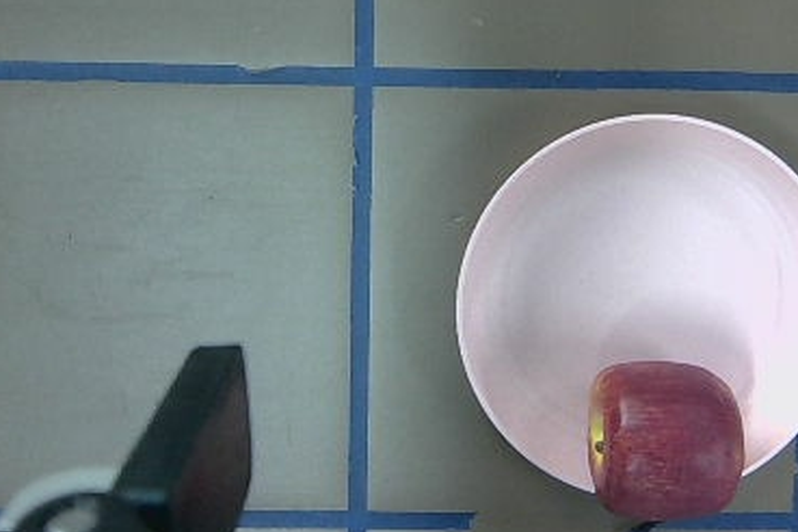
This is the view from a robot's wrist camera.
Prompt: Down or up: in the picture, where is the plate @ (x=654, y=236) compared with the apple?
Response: up

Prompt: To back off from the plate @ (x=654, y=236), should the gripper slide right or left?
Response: left

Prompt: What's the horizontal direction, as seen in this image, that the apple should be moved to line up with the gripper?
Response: left

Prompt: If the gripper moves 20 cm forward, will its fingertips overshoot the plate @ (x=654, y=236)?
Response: No

